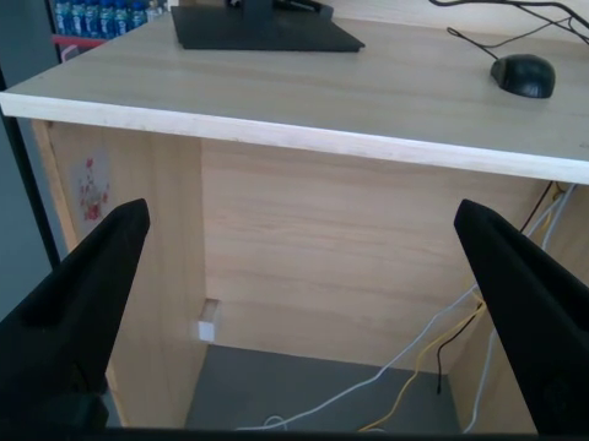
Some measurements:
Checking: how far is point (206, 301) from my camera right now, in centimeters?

Approx. 105.8cm.

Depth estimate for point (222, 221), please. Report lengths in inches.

Approx. 36.4in.

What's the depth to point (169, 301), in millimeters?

Approx. 731mm.

